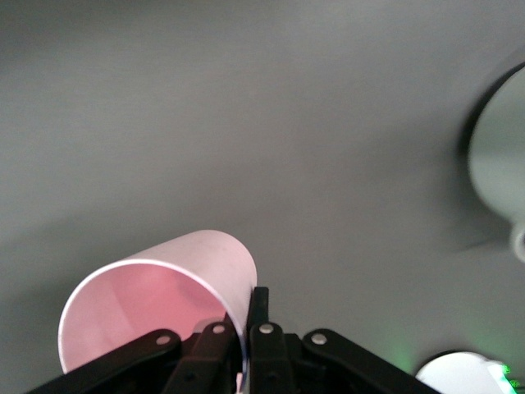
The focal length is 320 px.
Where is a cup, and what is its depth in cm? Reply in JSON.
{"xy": [179, 286], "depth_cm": 20.0}
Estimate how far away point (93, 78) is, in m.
0.406
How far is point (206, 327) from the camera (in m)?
0.121
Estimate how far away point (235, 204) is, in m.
0.475
